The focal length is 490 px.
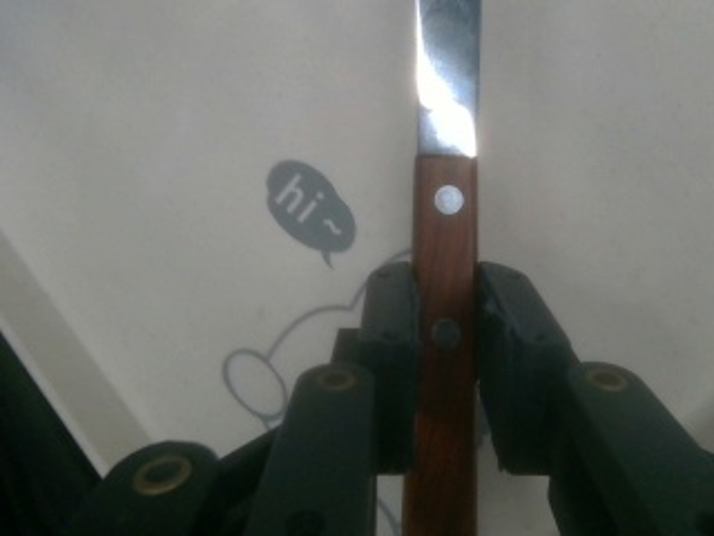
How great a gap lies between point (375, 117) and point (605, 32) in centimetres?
6.8

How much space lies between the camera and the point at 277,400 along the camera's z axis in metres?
0.139

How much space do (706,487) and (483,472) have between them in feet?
0.271

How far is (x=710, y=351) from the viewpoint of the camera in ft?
0.377

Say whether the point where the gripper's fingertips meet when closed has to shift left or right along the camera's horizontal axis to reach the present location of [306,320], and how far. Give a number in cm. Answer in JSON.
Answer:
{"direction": "left", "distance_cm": 3.3}

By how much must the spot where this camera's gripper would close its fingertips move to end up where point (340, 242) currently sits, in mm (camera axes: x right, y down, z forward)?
(-24, -14, 28)

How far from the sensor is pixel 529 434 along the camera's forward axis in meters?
0.071

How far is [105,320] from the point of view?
15.3 centimetres

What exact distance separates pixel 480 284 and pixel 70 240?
0.131m

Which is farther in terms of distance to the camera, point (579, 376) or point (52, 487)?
point (52, 487)

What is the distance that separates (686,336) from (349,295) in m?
0.089

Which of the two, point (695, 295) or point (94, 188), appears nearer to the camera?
point (695, 295)

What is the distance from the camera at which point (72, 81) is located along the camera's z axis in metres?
0.162

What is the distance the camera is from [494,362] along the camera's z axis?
0.259 feet

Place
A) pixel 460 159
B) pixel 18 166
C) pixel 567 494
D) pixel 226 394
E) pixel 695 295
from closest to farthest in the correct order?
pixel 567 494
pixel 460 159
pixel 695 295
pixel 226 394
pixel 18 166

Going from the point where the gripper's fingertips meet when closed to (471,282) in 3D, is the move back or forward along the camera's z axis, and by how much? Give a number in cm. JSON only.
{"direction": "back", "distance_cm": 2.1}

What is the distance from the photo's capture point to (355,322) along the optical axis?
13.6cm

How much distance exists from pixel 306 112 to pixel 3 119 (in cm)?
10.1

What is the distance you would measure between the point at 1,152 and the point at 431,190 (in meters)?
0.149

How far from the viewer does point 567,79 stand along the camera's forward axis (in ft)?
0.423

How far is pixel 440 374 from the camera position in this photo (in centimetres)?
8.8

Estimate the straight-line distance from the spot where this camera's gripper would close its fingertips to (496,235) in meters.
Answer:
0.031

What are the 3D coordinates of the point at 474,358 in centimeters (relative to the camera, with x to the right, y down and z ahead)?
(2.2, 1.7, 8.8)

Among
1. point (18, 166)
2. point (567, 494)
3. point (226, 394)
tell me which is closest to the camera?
point (567, 494)

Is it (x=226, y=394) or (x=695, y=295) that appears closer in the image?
(x=695, y=295)

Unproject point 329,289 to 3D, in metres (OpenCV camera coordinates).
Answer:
(-0.008, 0.006, 0.139)

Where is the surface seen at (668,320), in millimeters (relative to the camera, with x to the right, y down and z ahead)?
(80, 14, 118)
